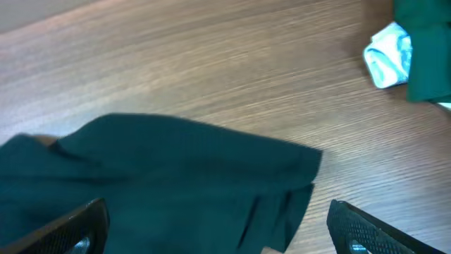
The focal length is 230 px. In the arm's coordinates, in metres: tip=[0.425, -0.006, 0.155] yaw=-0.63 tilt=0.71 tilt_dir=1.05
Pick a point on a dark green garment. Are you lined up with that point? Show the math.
Dark green garment: at (204, 186)
Going straight down, the gripper lands at: (237, 199)
Error right in the picture ≈ -0.035 m
Error up in the picture ≈ 0.013 m
Picture right, in the arm's axes = (cos(yaw), sin(yaw)) = (cos(-0.63), sin(-0.63)) = (0.808, -0.589)
Picture up, in the arm's axes = (-sin(yaw), cos(yaw)) = (0.589, 0.808)
Move = error right · picture right + error up · picture up = -0.035 · (0.808, -0.589) + 0.013 · (0.589, 0.808) = (-0.021, 0.031) m
New position = tip + move = (0.425, -0.006) + (-0.021, 0.031) = (0.404, 0.025) m
Length of the move = √((-0.021)² + 0.031²) = 0.037 m
Lined up (within 0.02 m)? 0.037 ≥ 0.02, so no
